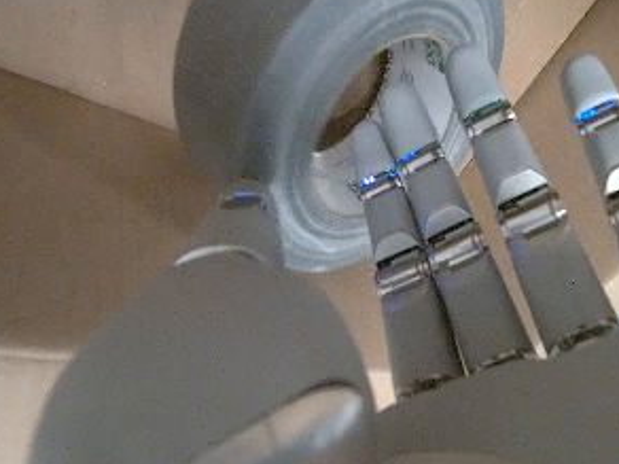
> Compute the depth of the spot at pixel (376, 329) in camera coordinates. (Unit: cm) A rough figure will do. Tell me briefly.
Approximately 22 centimeters.
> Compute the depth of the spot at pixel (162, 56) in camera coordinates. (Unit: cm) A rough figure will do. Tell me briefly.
Approximately 23 centimeters.
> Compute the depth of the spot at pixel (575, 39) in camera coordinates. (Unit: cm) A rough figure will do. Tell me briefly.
Approximately 25 centimeters.
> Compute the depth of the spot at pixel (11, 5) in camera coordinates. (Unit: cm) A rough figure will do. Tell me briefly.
Approximately 21 centimeters.
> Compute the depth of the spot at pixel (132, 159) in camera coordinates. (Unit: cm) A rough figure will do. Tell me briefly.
Approximately 22 centimeters.
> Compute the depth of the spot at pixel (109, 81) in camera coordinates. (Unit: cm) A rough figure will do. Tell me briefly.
Approximately 23 centimeters.
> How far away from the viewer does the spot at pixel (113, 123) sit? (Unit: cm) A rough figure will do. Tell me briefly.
23 centimeters.
